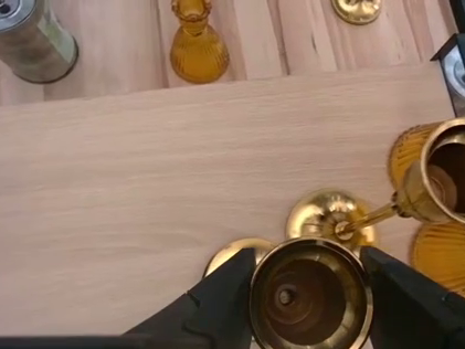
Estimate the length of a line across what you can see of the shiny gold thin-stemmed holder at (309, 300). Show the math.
Actual size ~ 3.1 cm
Edge pixels: (253, 328), (353, 253)
Size in pixels = sqrt((353 - 253)**2 + (328 - 253)**2) = 125 px
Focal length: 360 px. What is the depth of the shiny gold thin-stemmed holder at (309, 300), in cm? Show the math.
Distance = focal length * actual size / size in pixels = 360 * 3.1 / 125 = 8.9 cm
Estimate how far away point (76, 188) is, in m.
0.244
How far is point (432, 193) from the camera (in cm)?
10.2
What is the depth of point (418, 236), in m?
0.261
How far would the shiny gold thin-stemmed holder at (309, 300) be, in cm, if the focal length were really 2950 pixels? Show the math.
Distance = focal length * actual size / size in pixels = 2950 * 3.1 / 125 = 73.2 cm
